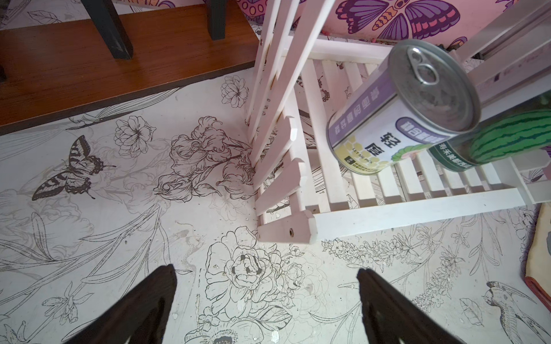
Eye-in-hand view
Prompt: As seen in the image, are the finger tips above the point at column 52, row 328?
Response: yes

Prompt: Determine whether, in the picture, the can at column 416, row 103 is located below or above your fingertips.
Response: above

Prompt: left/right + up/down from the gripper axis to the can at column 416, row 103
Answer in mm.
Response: right by 97mm; up by 67mm

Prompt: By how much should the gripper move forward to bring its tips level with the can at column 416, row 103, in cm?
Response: about 6.8cm

